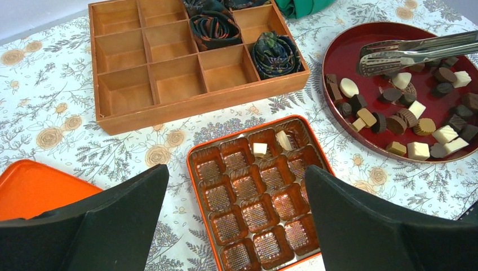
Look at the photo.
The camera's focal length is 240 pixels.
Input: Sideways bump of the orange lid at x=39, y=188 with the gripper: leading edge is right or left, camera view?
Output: left
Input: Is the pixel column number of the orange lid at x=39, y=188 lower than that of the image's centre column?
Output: yes
